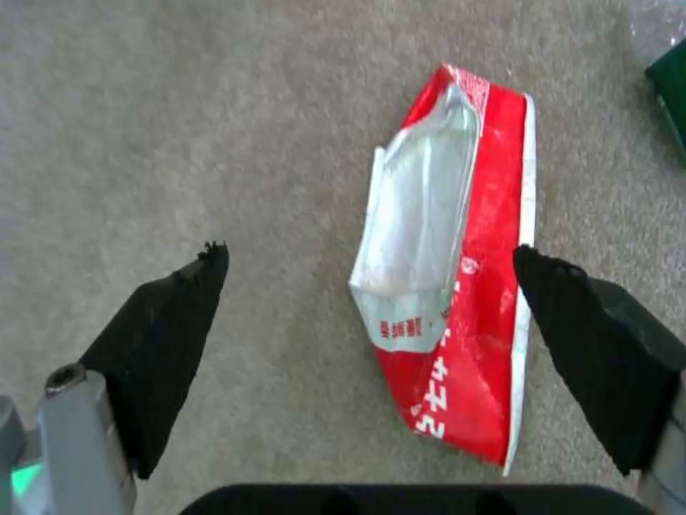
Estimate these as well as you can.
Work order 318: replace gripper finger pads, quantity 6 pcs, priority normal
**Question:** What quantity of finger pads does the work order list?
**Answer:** 6 pcs

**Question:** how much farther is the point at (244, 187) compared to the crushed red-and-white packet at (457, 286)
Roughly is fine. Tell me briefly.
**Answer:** The point at (244, 187) is farther by 2 inches.

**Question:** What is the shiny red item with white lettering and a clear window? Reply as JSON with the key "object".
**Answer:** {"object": "packet"}

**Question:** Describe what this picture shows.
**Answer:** A gripper with black fingers is over a greyish-brown surface where a creased red and white packet with a clear panel lies, and part of a dark green object shows at the upper right.

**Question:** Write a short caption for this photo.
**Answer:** A crumpled red and white packet lies between the black fingers of a gripper.

